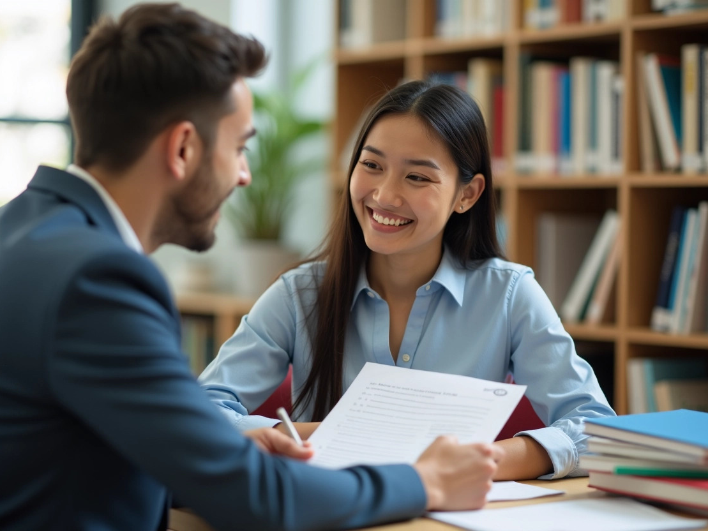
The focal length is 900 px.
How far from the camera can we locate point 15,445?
104 cm

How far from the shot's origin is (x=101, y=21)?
1.22 m

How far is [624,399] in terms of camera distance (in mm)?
2781

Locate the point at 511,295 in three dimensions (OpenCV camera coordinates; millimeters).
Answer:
(328, 63, 1874)

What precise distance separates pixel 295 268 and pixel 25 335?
1029 mm

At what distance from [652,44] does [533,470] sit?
1.79 metres

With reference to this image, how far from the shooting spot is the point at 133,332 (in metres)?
1.01

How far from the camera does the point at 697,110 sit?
2.69 meters

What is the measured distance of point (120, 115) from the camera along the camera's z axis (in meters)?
1.15

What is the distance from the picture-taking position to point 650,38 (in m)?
2.79

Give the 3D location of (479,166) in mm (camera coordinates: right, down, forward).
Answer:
(274, -217, 1969)

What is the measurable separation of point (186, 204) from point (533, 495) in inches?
26.3

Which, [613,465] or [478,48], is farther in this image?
[478,48]

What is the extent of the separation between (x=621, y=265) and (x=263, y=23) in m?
2.19

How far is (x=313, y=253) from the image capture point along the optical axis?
6.88ft

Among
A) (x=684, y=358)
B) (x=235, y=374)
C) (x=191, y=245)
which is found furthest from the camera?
(x=684, y=358)

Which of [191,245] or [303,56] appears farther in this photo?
[303,56]

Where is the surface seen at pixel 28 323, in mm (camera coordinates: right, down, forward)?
(-369, 65, 1014)

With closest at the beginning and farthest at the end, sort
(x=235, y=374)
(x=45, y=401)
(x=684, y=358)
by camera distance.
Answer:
1. (x=45, y=401)
2. (x=235, y=374)
3. (x=684, y=358)

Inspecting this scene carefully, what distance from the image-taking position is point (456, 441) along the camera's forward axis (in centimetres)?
125

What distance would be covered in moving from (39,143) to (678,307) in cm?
305

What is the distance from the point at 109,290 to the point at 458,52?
2.52m

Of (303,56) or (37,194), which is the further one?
(303,56)
